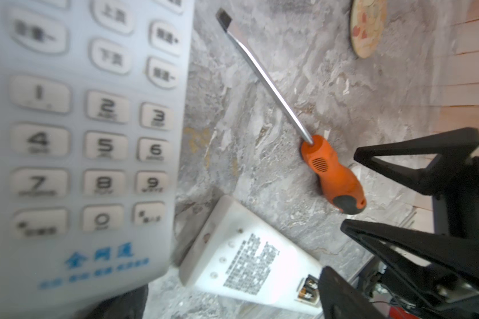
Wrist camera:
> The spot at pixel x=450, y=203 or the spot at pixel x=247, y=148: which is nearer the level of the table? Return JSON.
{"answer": "spot at pixel x=247, y=148"}
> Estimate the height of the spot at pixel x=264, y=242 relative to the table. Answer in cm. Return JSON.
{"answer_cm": 1.8}
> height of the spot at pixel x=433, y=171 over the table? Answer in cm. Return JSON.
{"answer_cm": 6.6}
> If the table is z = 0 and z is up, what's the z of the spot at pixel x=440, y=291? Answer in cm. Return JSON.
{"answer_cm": 9.2}
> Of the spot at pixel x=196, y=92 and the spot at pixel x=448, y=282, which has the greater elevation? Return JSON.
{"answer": "spot at pixel x=448, y=282"}
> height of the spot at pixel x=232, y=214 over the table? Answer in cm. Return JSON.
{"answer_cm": 1.5}
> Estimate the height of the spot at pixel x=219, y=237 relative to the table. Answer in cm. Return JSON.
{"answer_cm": 1.5}
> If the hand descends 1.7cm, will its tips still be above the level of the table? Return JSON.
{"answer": true}
